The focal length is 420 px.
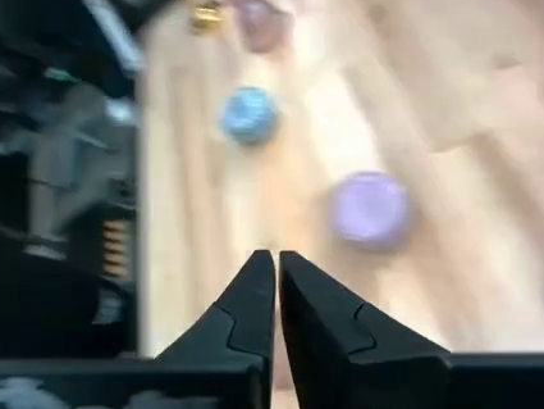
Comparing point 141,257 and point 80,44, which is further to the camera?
point 80,44

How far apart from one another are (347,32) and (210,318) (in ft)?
1.578

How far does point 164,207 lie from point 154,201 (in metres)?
0.027

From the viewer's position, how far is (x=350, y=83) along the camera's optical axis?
0.453m

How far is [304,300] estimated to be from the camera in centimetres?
8.0

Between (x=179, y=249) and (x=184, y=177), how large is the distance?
10.3cm

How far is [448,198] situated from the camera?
34.6cm

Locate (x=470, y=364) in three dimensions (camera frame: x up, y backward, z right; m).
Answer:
(-0.013, -0.036, 0.017)

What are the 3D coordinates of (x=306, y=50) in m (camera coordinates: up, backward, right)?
(0.189, -0.514, 0.042)

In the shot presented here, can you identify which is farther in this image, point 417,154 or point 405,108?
point 405,108

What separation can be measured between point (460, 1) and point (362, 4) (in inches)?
4.48

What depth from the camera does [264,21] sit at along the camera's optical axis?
53.9 centimetres

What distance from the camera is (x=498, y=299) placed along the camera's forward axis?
0.298 meters

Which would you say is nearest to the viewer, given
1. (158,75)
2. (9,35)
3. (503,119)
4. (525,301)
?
(525,301)

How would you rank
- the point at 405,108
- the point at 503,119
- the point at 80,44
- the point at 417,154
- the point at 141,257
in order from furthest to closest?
the point at 80,44 > the point at 141,257 > the point at 405,108 > the point at 417,154 > the point at 503,119

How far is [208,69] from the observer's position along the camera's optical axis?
0.620 m

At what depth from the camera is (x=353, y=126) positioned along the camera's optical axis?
429 mm

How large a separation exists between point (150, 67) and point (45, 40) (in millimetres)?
273

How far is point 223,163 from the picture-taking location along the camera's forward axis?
51.6 cm

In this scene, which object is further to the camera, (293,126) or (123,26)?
(123,26)

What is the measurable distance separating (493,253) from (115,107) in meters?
0.670

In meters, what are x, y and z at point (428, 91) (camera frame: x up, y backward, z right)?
(0.105, -0.396, 0.145)

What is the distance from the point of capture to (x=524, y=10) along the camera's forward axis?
0.375 m
